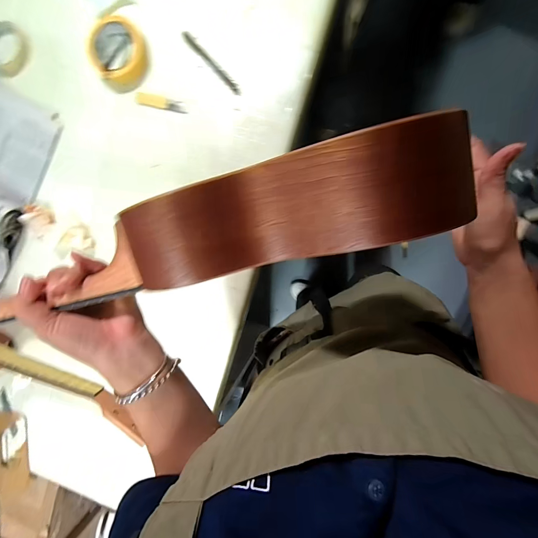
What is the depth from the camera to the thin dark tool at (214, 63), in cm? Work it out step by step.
Edge pixels: (182, 32), (240, 95)
Real size parallel to the image plane ≈ 14.6 cm
Size in the image = √((240 - 182)² + (95 - 32)²) = 86 px
Focal length ≈ 290 px
Distance = focal length × real size / size in the image = 290 × 14.6 / 86 = 49.2 cm
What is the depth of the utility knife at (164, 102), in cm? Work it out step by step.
Edge pixels: (134, 97), (186, 109)
Real size parallel to the image plane ≈ 9.3 cm
Size in the image = √((186 - 134)² + (109 - 97)²) = 53 px
Distance = focal length × real size / size in the image = 290 × 9.3 / 53 = 50.9 cm
